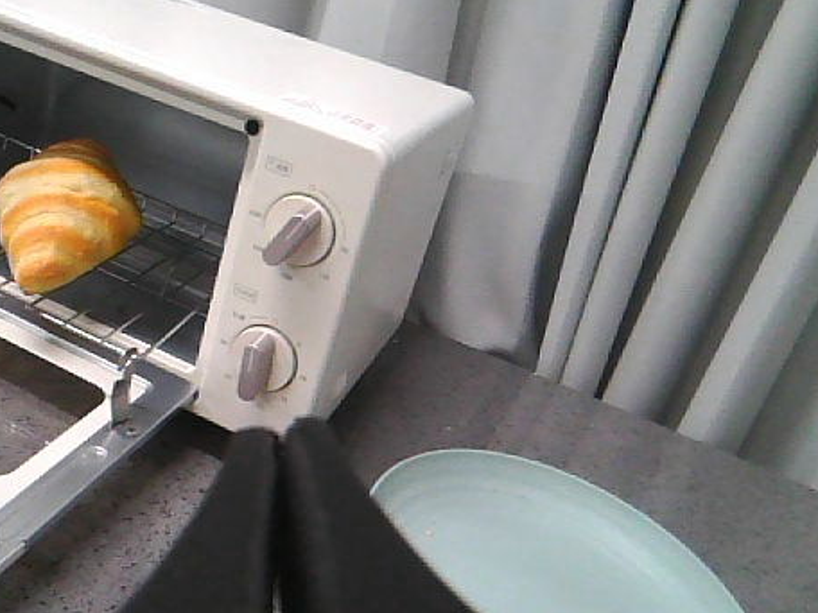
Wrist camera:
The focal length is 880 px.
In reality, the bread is 8.0 cm wide.
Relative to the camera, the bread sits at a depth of 48.9 cm.
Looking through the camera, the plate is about 48.2 cm away.
